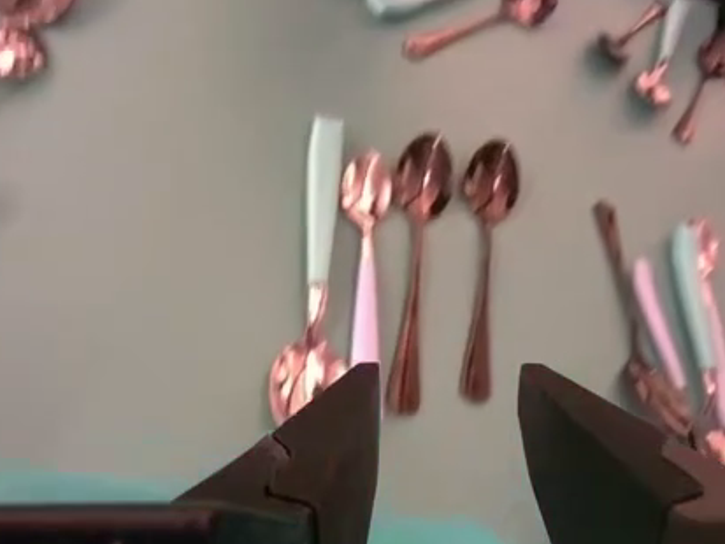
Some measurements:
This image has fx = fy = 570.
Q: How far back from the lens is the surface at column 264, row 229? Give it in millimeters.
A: 309 mm.
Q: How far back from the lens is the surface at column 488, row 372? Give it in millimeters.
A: 309 mm.
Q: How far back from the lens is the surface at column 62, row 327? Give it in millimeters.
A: 257 mm.
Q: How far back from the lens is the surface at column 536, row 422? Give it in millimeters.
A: 93 mm.
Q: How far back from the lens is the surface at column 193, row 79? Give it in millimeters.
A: 339 mm.
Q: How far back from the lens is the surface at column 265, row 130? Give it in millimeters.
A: 339 mm.
